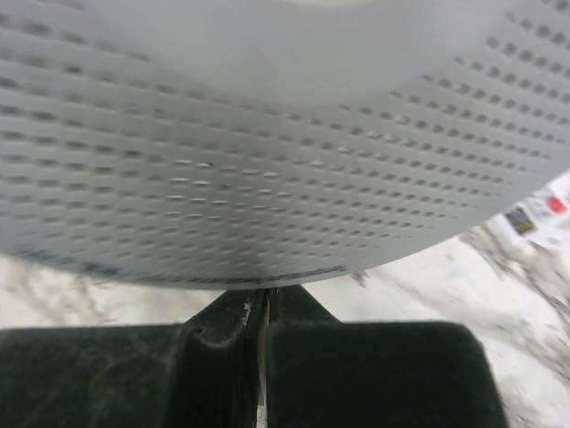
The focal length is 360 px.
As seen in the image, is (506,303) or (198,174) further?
(506,303)

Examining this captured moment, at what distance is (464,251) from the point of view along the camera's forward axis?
0.31 m

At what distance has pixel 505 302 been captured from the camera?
0.30 meters

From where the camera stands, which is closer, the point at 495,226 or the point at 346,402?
the point at 346,402

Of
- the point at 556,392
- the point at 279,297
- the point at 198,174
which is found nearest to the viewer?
the point at 198,174

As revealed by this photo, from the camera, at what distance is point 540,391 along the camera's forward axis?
0.901ft

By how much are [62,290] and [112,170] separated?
28.6 centimetres

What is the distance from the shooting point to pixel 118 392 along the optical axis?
30mm

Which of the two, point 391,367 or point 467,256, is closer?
point 391,367

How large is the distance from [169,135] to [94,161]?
0.01 meters

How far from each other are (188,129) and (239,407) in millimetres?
49

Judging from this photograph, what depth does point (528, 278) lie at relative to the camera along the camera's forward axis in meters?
0.31

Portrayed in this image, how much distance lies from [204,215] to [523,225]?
0.34 m

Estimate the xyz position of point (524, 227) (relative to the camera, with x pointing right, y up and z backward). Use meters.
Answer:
(0.220, -0.012, -0.321)

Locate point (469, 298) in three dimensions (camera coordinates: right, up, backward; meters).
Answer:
(0.157, -0.072, -0.300)

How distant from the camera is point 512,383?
27.6 centimetres

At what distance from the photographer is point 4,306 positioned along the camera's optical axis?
0.950 feet

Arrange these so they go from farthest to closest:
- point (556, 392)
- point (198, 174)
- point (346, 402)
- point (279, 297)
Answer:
point (556, 392) > point (279, 297) > point (198, 174) > point (346, 402)

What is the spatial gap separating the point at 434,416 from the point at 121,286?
0.31 metres

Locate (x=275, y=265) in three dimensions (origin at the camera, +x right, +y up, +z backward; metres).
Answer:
(-0.002, -0.013, -0.090)

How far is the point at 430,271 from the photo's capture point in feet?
1.01

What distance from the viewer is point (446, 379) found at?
0.03 meters
